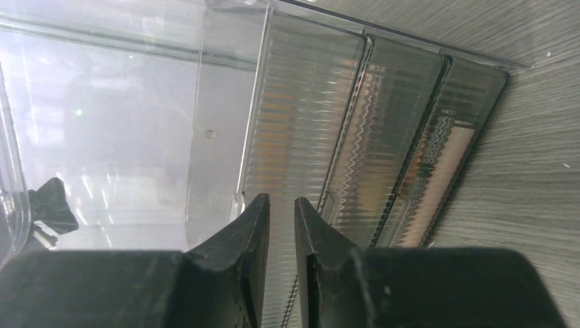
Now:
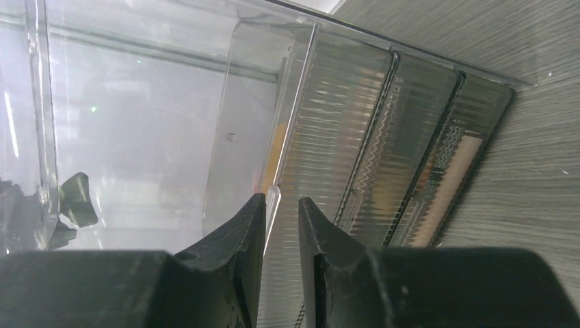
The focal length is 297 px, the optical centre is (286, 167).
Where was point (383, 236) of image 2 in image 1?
[370, 237]
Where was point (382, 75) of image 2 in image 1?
[355, 63]
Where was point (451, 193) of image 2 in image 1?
[442, 189]
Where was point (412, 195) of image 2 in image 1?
[398, 194]
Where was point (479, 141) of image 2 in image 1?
[471, 132]
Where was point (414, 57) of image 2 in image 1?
[391, 40]
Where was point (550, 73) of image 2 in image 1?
[548, 53]
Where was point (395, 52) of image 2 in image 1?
[369, 36]
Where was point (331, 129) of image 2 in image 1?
[299, 127]
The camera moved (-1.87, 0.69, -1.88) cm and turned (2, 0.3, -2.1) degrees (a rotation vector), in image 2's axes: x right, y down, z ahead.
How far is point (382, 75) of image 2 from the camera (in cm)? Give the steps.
Match in image 1: (355, 63)
Lens distortion: small
Corrected for the turn = (355, 63) rotated by (-2, -0.3, 2.1) degrees = (356, 77)
Disparity in x = 356 - 382 = -26 px
Pixels from centre = 356 - 286 = 70 px
Depth = (focal length · move right - pixels from centre · move ahead) / disparity = (297 · (-1.87) - 70 · (-1.88)) / (-26) = (-555.39 - (-131.6)) / (-26) = -423.79 / (-26) = 16.3 cm
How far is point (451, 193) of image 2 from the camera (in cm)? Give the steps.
Match in image 1: (442, 189)
Lens distortion: small
Corrected for the turn = (442, 189) rotated by (-2, -0.3, 2.1) degrees = (439, 205)
Disparity in x = 439 - 451 = -12 px
Pixels from centre = 439 - 286 = 153 px
Depth = (focal length · move right - pixels from centre · move ahead) / disparity = (297 · (-1.87) - 153 · (-1.88)) / (-12) = (-555.39 - (-287.64)) / (-12) = -267.75 / (-12) = 22.3 cm
